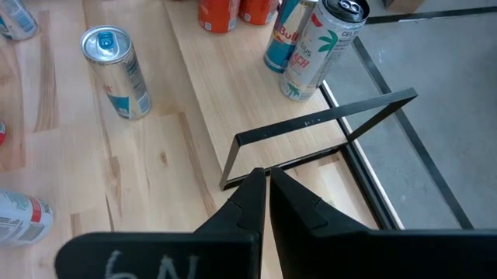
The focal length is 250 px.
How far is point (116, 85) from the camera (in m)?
0.303
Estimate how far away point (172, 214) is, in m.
0.340
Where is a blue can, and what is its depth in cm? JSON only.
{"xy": [283, 39], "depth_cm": 34.6}
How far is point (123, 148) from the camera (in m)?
0.364
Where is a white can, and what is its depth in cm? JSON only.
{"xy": [322, 46], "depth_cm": 28.7}
